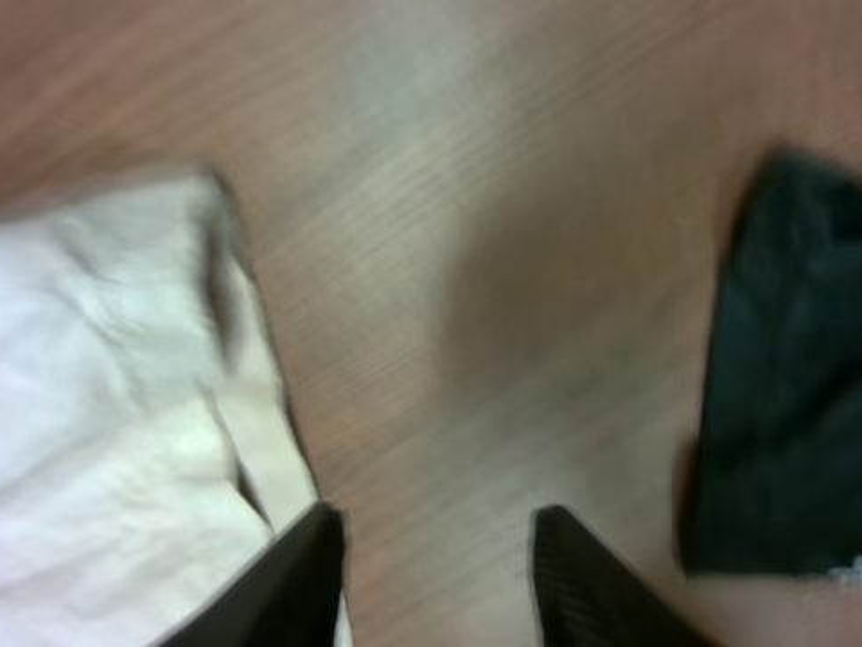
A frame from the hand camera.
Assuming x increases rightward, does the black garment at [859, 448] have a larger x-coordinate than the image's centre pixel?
yes
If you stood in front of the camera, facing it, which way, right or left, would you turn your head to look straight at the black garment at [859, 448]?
left
